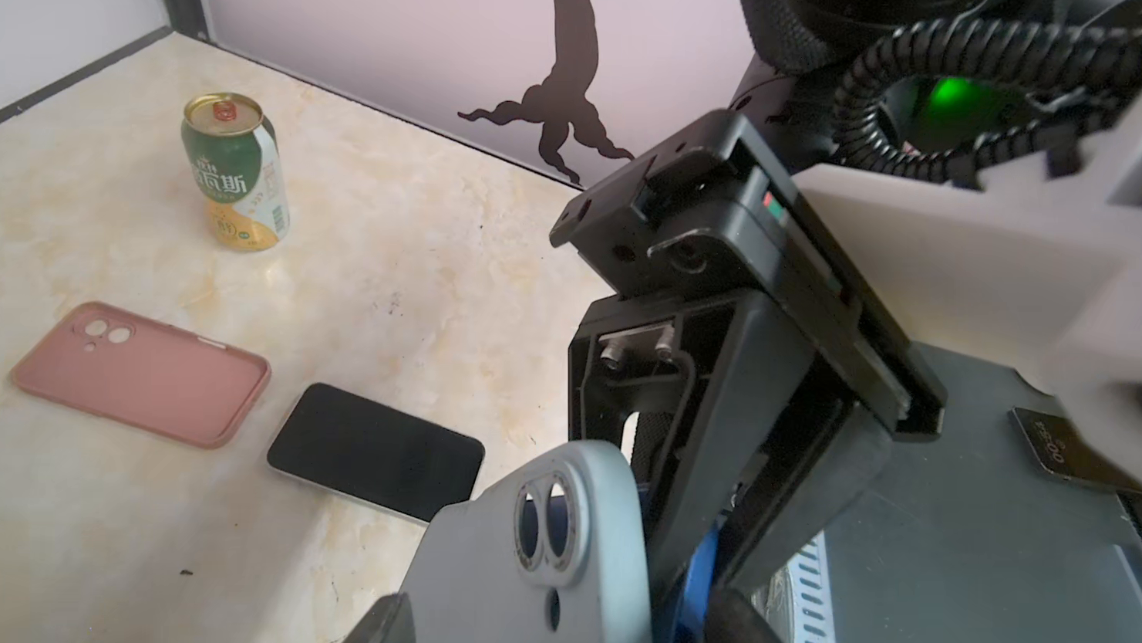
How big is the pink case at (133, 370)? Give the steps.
Real size ≈ 15.7 cm
Edges: (41, 340), (249, 408)
Apparent size = √((249 - 41)² + (408 - 340)²) = 219 px
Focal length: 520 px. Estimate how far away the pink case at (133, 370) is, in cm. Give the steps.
Distance from the camera = focal length × real size / apparent size = 520 × 15.7 / 219 = 37.3 cm
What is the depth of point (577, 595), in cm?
9.6
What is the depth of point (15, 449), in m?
0.338
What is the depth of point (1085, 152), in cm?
8.7
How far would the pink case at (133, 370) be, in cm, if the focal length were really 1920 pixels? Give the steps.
Distance from the camera = focal length × real size / apparent size = 1920 × 15.7 / 219 = 137.6 cm
